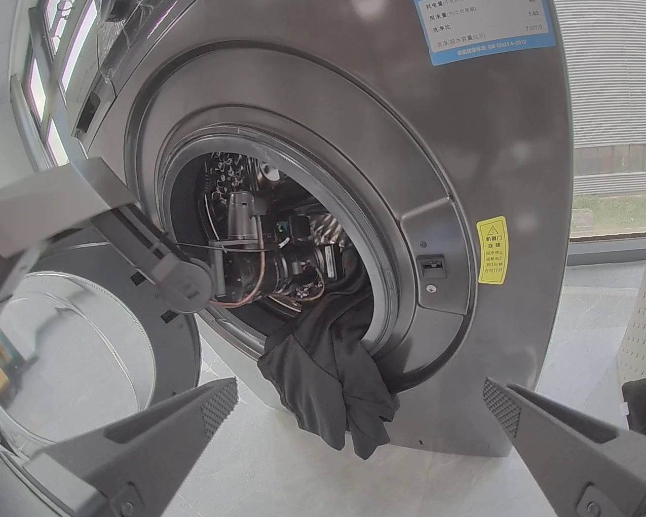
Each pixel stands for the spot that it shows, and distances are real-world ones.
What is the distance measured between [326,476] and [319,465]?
3.2cm

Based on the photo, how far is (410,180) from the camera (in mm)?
162

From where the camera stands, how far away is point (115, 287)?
0.339 m

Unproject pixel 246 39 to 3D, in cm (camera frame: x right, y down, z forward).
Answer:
(-5.6, -14.7, 14.4)

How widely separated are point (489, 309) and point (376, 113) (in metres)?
0.171

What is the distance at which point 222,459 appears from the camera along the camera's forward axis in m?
0.580

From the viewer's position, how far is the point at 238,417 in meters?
0.683

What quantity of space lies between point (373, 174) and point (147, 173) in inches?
11.43

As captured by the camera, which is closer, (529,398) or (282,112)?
(529,398)

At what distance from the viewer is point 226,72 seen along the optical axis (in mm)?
169

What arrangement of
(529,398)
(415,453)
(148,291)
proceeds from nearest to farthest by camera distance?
(529,398)
(148,291)
(415,453)

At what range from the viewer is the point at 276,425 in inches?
24.61

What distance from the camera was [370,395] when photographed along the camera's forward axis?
0.298m

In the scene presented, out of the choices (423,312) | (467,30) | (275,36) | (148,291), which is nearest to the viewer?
(467,30)

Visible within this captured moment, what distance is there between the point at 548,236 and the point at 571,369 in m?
0.567

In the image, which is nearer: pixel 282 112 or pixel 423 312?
pixel 282 112

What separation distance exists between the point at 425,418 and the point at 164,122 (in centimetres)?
50.7

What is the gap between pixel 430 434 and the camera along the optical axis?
0.374m

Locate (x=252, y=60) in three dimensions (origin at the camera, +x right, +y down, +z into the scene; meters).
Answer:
(-0.053, -0.137, 0.155)

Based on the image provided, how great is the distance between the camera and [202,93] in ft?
0.634

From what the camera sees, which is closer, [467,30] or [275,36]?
[467,30]

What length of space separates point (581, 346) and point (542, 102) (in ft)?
2.228

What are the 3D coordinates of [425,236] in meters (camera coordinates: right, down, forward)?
(0.075, -0.016, 0.183)
